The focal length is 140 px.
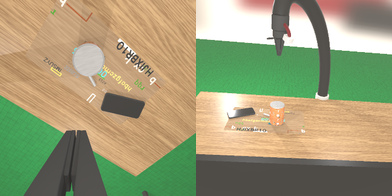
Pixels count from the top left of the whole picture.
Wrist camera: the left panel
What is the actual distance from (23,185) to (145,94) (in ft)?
6.517

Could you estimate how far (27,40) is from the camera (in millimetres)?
391

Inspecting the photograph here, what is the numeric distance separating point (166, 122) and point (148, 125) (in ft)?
0.216

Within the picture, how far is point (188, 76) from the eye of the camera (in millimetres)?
455

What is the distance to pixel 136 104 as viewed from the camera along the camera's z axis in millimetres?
479

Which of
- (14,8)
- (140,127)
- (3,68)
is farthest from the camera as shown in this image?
(140,127)

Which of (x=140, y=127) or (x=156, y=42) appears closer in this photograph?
(x=156, y=42)

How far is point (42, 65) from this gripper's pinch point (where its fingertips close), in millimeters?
384

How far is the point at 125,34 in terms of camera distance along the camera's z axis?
396mm

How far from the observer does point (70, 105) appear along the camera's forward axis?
482 mm

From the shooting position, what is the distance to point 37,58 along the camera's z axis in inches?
16.24

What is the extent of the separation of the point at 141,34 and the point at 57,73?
27.2 centimetres

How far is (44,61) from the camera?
1.364 ft

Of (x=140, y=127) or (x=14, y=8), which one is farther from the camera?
(x=140, y=127)

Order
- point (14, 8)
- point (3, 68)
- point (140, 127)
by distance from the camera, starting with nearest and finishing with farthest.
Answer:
point (14, 8) → point (3, 68) → point (140, 127)

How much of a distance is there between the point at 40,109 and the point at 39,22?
0.272 meters

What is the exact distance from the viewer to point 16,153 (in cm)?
147.8

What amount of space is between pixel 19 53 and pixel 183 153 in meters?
1.799

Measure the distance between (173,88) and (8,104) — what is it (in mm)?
1309

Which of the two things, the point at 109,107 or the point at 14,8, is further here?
the point at 109,107

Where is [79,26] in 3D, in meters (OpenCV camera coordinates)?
(-0.050, -0.198, 0.382)

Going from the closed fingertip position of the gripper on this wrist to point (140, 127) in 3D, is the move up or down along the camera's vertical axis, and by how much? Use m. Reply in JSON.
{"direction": "down", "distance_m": 0.083}

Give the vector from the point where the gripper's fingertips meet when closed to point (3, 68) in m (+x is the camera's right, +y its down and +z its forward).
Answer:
(-0.281, -0.118, 0.326)

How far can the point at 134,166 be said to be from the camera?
61.7 cm

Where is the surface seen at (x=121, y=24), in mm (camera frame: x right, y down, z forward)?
(63, -202, 385)

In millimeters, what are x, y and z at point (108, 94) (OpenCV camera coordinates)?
(35, -13, 460)

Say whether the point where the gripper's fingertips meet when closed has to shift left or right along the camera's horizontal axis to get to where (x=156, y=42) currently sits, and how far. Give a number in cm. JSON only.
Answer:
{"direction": "right", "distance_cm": 18.2}
